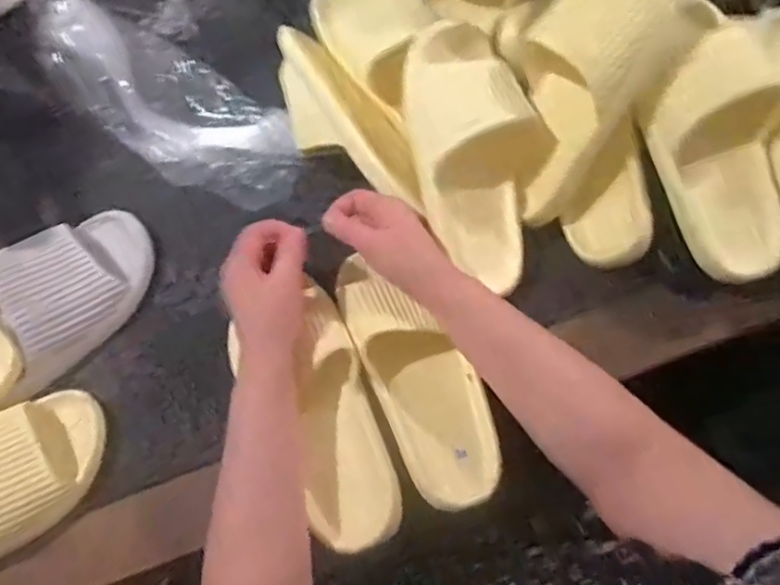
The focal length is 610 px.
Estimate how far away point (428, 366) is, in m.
0.50
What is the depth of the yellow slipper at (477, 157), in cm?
58.7
